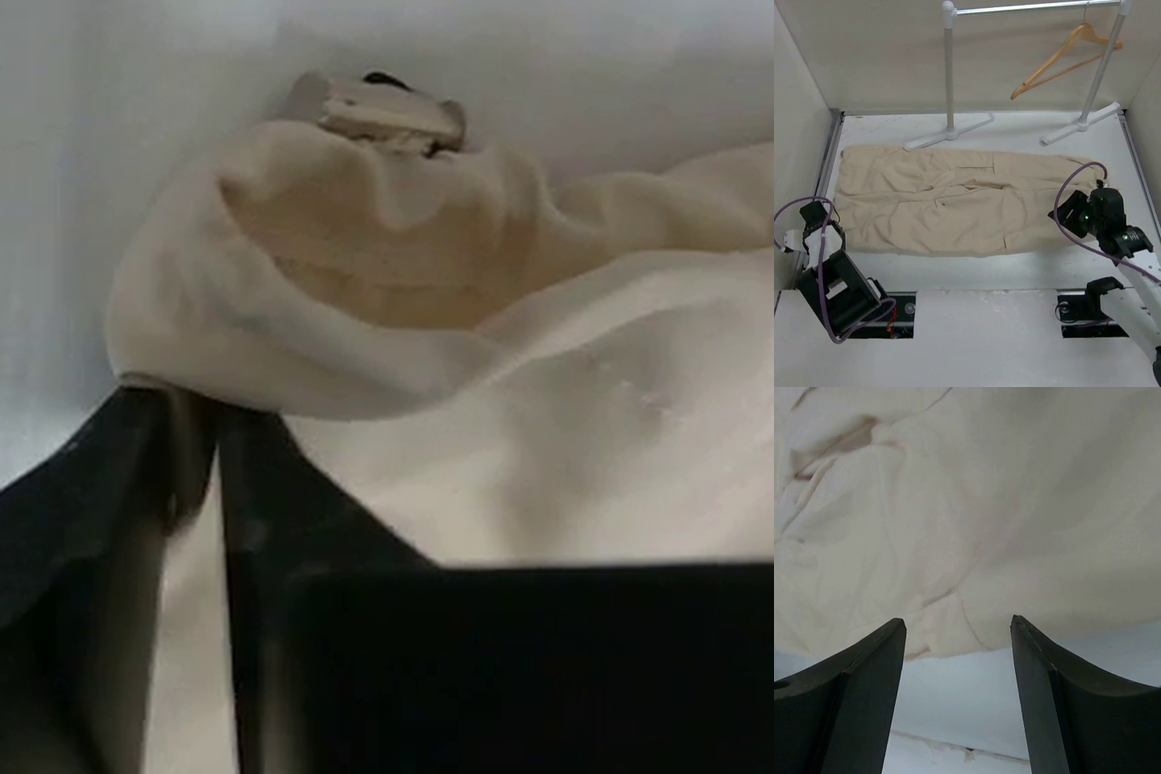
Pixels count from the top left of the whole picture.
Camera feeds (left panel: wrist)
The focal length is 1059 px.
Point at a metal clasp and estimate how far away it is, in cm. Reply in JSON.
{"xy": [376, 112], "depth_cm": 14.2}
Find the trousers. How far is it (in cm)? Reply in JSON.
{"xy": [651, 348], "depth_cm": 15.1}
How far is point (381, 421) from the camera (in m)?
0.149
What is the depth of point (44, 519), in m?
0.091
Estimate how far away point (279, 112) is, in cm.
14.3
